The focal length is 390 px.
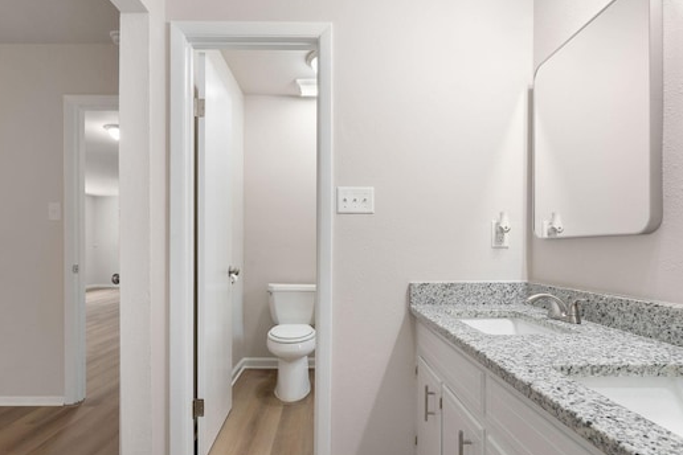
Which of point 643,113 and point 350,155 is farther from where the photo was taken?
point 350,155

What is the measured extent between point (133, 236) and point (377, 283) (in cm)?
106

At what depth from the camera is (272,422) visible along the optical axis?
2276 millimetres

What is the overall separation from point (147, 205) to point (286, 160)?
1868 mm

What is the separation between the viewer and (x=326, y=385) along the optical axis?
1.72 meters

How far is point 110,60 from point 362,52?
1.86 meters

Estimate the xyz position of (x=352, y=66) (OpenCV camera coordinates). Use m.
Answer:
(0.05, -0.71, 1.79)

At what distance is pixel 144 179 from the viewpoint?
1.60 metres

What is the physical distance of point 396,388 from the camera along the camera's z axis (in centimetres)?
175

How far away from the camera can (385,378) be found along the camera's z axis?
1.75 meters

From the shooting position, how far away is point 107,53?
104 inches

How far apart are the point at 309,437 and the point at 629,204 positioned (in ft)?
6.01

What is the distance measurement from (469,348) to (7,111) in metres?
3.15

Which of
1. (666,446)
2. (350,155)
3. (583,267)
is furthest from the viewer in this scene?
(350,155)

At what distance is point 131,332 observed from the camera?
61.8 inches

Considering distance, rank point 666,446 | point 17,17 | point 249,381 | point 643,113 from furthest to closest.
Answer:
point 249,381
point 17,17
point 643,113
point 666,446

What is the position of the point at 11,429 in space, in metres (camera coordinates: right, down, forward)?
(-1.90, 1.17, 2.16)

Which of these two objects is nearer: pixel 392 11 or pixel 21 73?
pixel 392 11

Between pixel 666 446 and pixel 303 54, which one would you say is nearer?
pixel 666 446

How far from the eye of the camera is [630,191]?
125 cm

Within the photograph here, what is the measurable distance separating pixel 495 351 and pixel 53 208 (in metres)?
2.80

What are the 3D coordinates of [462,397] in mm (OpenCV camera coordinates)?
(362, 511, 1162)

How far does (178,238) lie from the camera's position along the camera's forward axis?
67.2 inches
